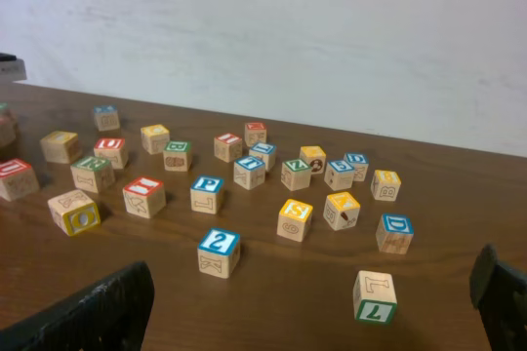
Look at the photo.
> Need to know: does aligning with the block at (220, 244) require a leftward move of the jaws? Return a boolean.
true
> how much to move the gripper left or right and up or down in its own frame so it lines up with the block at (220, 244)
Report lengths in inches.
left by 3.2 and down by 4.1
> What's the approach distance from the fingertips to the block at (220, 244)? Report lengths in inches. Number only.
6.3
